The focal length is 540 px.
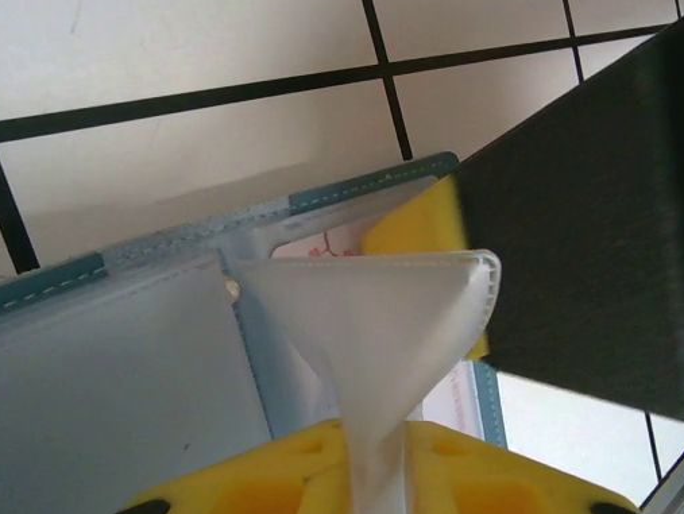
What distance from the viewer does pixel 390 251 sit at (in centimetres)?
11.0

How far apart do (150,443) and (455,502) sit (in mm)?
70

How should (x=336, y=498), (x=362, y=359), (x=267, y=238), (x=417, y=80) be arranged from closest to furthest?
1. (x=336, y=498)
2. (x=362, y=359)
3. (x=267, y=238)
4. (x=417, y=80)

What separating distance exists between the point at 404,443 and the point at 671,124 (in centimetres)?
6.3

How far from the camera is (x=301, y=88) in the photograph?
0.137 m

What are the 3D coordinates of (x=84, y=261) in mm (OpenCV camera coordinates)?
(-50, 1, 106)

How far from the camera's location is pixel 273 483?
0.071 meters

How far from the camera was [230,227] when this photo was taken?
121 mm

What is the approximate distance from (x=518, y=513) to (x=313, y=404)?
0.216 feet

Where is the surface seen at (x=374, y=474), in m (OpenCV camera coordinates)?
(0.005, 0.036, 0.088)

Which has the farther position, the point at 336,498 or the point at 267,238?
the point at 267,238

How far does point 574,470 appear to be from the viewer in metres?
0.200

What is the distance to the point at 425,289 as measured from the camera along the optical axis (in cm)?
8.6

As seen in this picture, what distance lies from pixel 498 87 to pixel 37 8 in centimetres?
13.5

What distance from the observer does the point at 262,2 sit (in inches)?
5.18

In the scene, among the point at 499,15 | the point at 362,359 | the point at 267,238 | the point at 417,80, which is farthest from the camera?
the point at 499,15

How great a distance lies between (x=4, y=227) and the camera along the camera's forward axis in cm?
10.2

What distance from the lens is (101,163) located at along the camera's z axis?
111 millimetres

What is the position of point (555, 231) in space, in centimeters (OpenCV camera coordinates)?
(3.3, -0.4, 8.1)

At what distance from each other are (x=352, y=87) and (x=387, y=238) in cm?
5.6

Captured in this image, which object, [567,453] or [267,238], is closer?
[267,238]

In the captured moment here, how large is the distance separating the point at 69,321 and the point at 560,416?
16.9 cm

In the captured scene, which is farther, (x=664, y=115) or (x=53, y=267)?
(x=53, y=267)
